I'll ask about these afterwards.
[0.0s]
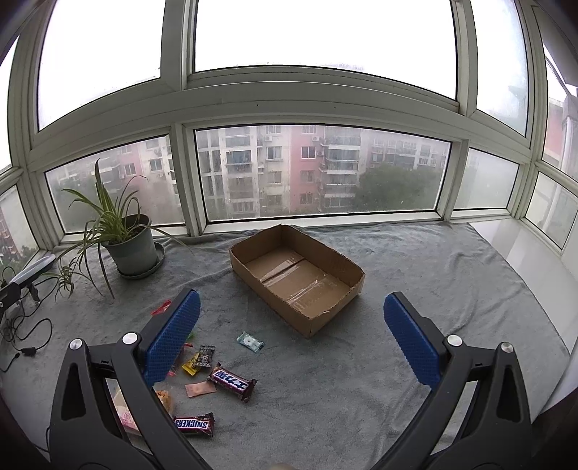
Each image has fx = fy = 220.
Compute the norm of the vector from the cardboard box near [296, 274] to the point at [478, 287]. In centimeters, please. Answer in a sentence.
The estimated distance from the point at [478, 287] to the cardboard box near [296, 274] is 49.1 centimeters.
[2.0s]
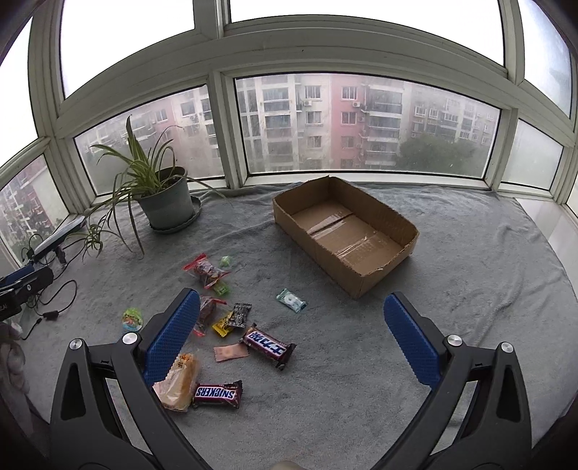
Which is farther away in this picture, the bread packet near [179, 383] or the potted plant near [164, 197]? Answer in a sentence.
Seen from the camera, of the bread packet near [179, 383] and the potted plant near [164, 197] the further one is the potted plant.
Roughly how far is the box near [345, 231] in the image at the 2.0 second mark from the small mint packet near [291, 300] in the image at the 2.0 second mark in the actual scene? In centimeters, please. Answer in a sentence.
Taking depth into account, the box near [345, 231] in the image at the 2.0 second mark and the small mint packet near [291, 300] in the image at the 2.0 second mark are 18.7 centimeters apart.
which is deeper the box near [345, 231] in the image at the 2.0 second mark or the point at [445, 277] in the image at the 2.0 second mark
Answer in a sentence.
From the camera's viewpoint, the farther of the box near [345, 231] in the image at the 2.0 second mark and the point at [445, 277] in the image at the 2.0 second mark is the box near [345, 231] in the image at the 2.0 second mark.
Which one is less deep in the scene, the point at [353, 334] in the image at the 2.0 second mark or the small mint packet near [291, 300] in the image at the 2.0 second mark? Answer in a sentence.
When the point at [353, 334] in the image at the 2.0 second mark and the small mint packet near [291, 300] in the image at the 2.0 second mark are compared by distance to the camera, the closer is the point at [353, 334] in the image at the 2.0 second mark.
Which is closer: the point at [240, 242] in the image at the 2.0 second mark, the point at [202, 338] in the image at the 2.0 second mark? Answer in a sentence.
Between the point at [240, 242] in the image at the 2.0 second mark and the point at [202, 338] in the image at the 2.0 second mark, the one that comes first in depth is the point at [202, 338] in the image at the 2.0 second mark.
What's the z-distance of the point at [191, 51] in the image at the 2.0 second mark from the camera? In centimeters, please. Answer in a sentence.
By my estimate, the point at [191, 51] in the image at the 2.0 second mark is 33.5 centimeters from the camera.
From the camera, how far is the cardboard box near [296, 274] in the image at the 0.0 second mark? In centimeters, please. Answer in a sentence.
Relative to the camera, the cardboard box near [296, 274] in the image at the 0.0 second mark sits at a depth of 49.2 centimeters.
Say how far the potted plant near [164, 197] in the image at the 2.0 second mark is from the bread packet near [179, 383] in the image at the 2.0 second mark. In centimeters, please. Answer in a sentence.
The distance separating the potted plant near [164, 197] in the image at the 2.0 second mark and the bread packet near [179, 383] in the image at the 2.0 second mark is roughly 36.7 centimeters.
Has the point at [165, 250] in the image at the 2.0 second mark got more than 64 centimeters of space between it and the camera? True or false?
False.
